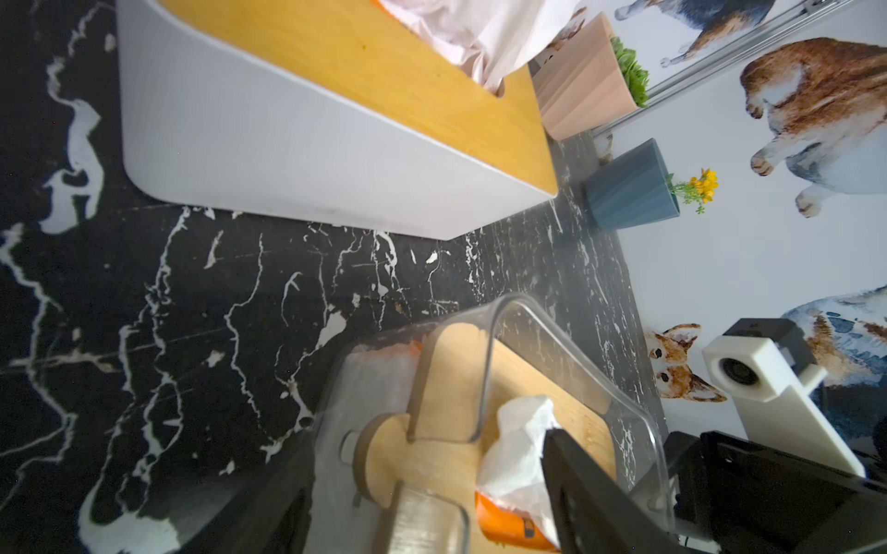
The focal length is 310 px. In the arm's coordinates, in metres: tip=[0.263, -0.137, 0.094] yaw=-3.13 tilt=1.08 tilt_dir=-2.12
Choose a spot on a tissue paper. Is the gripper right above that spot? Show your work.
Tissue paper: pixel (488, 35)
Where the gripper would land: (309, 429)
Gap right in the picture: about 0.023 m
Gap up in the picture: about 0.181 m
Picture right, in the arm's axes = (cos(yaw), sin(yaw)) = (cos(-3.13), sin(-3.13)) = (-1.000, -0.012)
Picture up, in the arm's axes = (-sin(yaw), cos(yaw)) = (0.012, -1.000)
Move = gap right * picture right + gap up * picture up = 0.023 * (-1.000, -0.012) + 0.181 * (0.012, -1.000) = (-0.021, -0.181) m
Target = tip + move = (0.263, -0.137) + (-0.021, -0.181) = (0.242, -0.318) m
Length of the move = sqrt((-0.021)^2 + (-0.181)^2) = 0.182 m
Lined up (within 0.02 m)? 0.182 >= 0.02, so no
